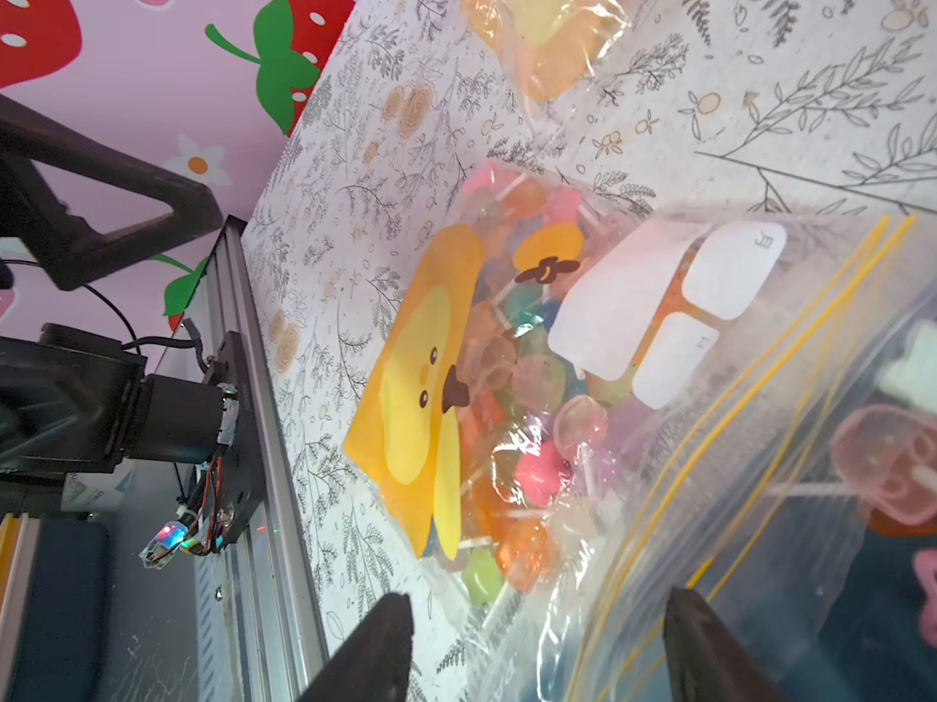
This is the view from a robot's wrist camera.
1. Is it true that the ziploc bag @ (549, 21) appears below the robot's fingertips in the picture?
no
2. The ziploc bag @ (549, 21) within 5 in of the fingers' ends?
no
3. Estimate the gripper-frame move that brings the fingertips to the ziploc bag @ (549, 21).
right by 0.2 in / up by 5.2 in / forward by 8.7 in
